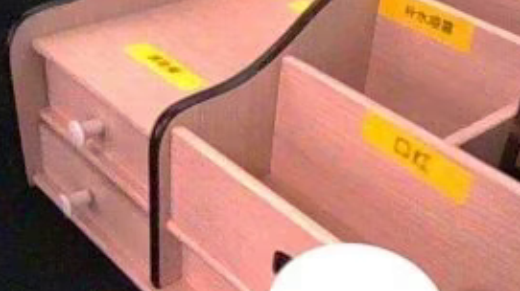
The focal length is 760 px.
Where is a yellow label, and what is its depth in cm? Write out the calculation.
Position in the image: (400, 146)
Edges: (364, 120), (468, 193)
Apparent size = √((468 − 364)² + (193 − 120)²) = 127 px
Actual size ≈ 4.9 cm
Distance from the camera = focal length × actual size / apparent size = 760 × 4.9 / 127 = 29.3 cm
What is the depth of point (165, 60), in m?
0.351
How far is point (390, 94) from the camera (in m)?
0.357
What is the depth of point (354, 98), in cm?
29.1
